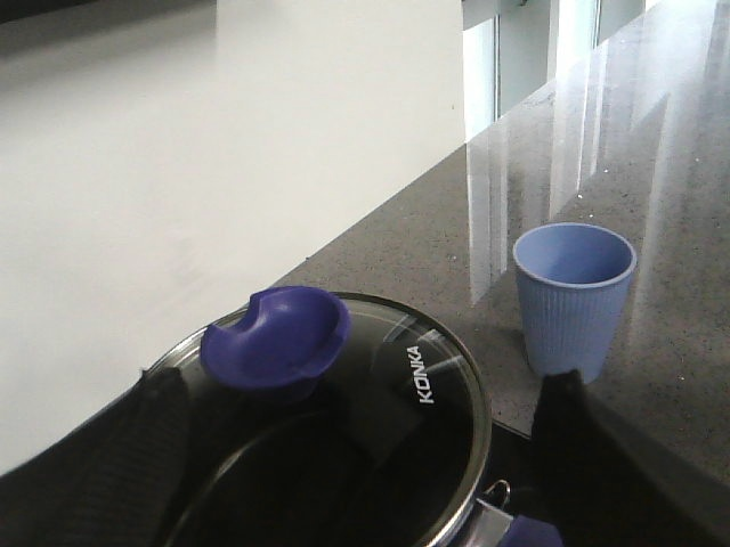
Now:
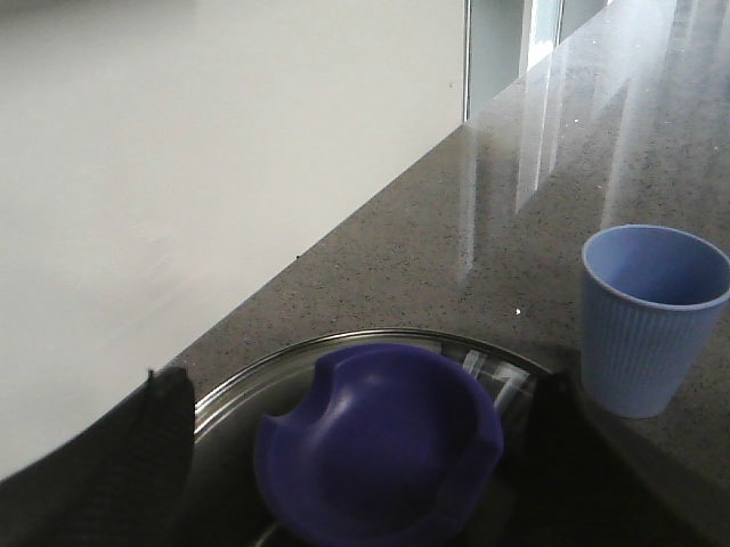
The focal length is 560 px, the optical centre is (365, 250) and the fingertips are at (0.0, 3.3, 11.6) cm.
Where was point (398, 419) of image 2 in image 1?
[295, 329]
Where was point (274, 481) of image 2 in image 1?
[209, 355]
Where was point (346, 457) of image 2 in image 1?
[258, 348]
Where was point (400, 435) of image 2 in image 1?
[293, 337]
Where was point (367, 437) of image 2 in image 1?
[274, 338]
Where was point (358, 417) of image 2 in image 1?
[271, 329]
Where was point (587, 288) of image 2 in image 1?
[517, 275]
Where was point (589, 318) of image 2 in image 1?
[521, 300]
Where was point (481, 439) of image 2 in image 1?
[335, 334]
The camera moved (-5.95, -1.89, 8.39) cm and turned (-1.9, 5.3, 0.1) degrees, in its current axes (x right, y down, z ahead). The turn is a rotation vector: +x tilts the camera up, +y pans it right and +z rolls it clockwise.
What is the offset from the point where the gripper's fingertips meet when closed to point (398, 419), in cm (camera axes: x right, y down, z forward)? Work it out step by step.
Match in image 1: (295, 329)
Lens distortion: small
Corrected for the turn = (295, 329) rotated by (1.9, -5.3, -0.1) degrees = (242, 311)
Shift in x = 242 − 398 = -156 px
Pixels from centre = 242 − 365 = -123 px
Depth = (focal length × move right − pixels from centre × move ahead) / shift = (560 × (-5.95) − (-123) × 8.39) / (-156) = (-3332 − (-1031.97)) / (-156) = -2300.03 / (-156) = 14.7 cm
Right of the camera = (x − centre x) × depth / focal length = (398 − 365) × 14.7 / 560 = 0.9 cm
Down from the camera = (y − centre y) × depth / focal length = (419 − 250) × 14.7 / 560 = 4.4 cm
From the fingertips = (right, down, depth) − fingertips = (0.9, 4.4, 14.7) − (0.0, 3.3, 11.6) = (0.9, 1.1, 3.1) cm
Is that point where the fingertips would close? no
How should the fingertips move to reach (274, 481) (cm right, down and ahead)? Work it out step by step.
Match in image 1: (209, 355)
Lens distortion: small
Corrected for the turn = (209, 355) rotated by (1.9, -5.3, -0.1) degrees = (153, 339)
Shift in y = 339 − 481 = -142 px
Pixels from centre = 339 − 250 = 89 px
Depth = (focal length × move down − pixels from centre × move ahead) / shift = (560 × (-1.89) − 89 × 8.39) / (-142) = (-1058.4 − 746.71) / (-142) = -1805.11 / (-142) = 12.7 cm
Right of the camera = (x − centre x) × depth / focal length = (274 − 365) × 12.7 / 560 = -2.1 cm
Down from the camera = (y − centre y) × depth / focal length = (481 − 250) × 12.7 / 560 = 5.2 cm
From the fingertips = (right, down, depth) − fingertips = (-2.1, 5.2, 12.7) − (0.0, 3.3, 11.6) = (-2.1, 1.9, 1.1) cm
Is that point where the fingertips would close? no
